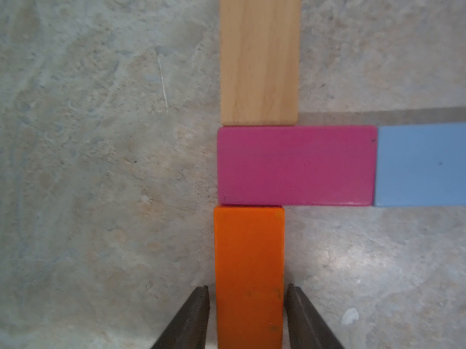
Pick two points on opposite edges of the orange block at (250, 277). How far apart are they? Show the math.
True span ≈ 2.8 cm
Endpoints: (215, 277), (283, 277)
Apparent span = 283 − 215 = 68 px
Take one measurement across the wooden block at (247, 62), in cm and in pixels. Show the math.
True span ≈ 3.1 cm
Endpoints: (220, 62), (298, 62)
Apparent span = 298 − 220 = 78 px
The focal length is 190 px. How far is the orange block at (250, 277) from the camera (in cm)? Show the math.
Distance from the camera = focal length × true span ÷ apparent span = 190 × 2.8 ÷ 68 = 7.8 cm
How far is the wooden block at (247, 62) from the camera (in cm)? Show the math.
Distance from the camera = focal length × true span ÷ apparent span = 190 × 3.1 ÷ 78 = 7.6 cm
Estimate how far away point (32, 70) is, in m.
0.086
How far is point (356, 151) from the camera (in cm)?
7.4
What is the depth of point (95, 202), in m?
0.091
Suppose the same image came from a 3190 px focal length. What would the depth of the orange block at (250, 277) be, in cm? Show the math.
Distance from the camera = focal length × true span ÷ apparent span = 3190 × 2.8 ÷ 68 = 131.4 cm
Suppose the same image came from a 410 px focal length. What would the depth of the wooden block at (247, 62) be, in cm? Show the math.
Distance from the camera = focal length × true span ÷ apparent span = 410 × 3.1 ÷ 78 = 16.3 cm
